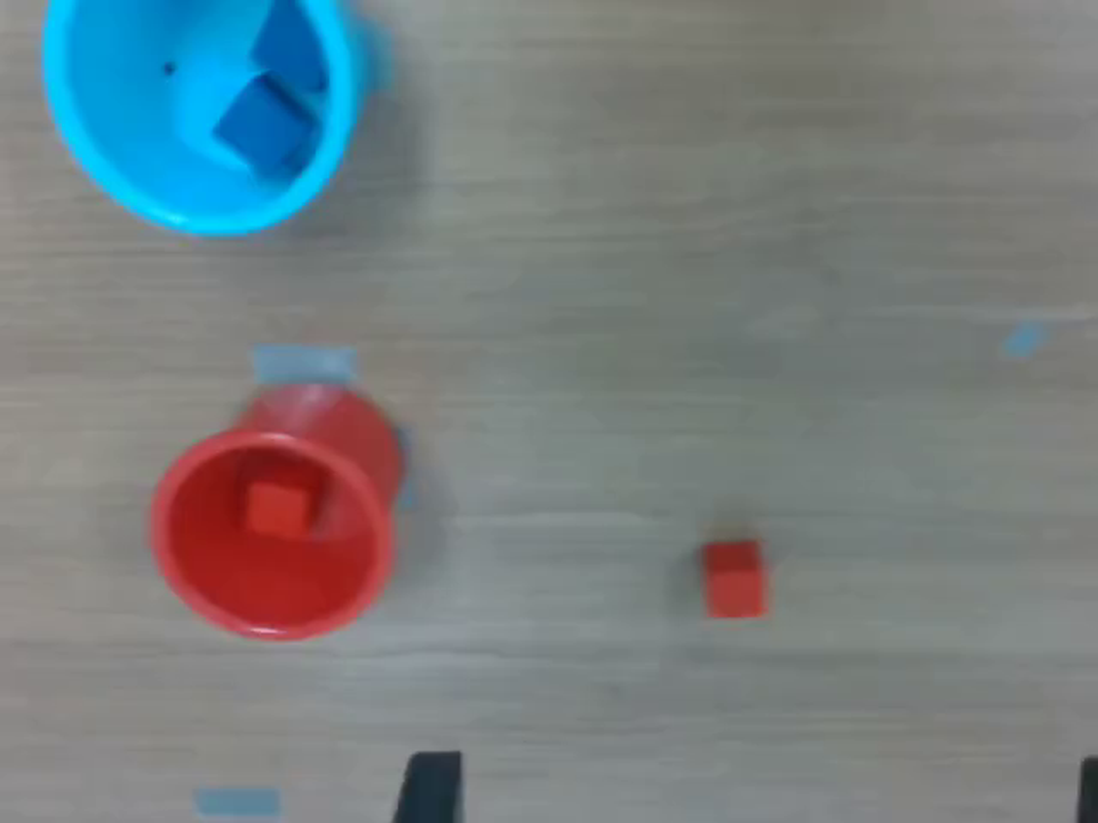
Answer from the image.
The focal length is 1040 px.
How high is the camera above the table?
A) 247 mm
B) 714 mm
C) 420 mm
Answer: C)
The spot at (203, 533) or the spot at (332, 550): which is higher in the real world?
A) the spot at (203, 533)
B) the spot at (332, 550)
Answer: A)
